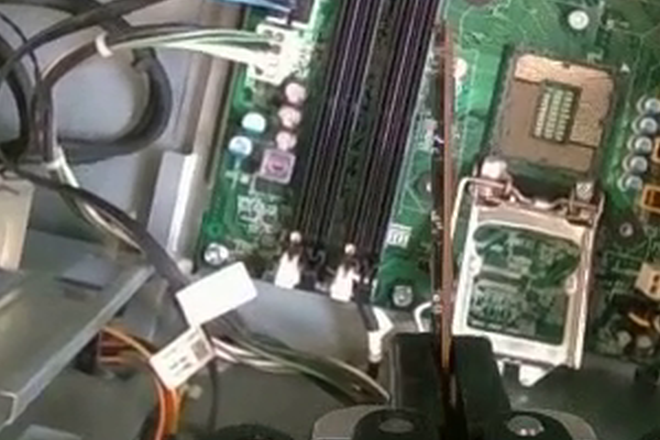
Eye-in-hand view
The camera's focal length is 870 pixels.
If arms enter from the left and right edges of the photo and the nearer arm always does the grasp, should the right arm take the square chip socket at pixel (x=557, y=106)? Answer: yes
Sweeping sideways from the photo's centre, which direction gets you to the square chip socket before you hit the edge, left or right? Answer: right
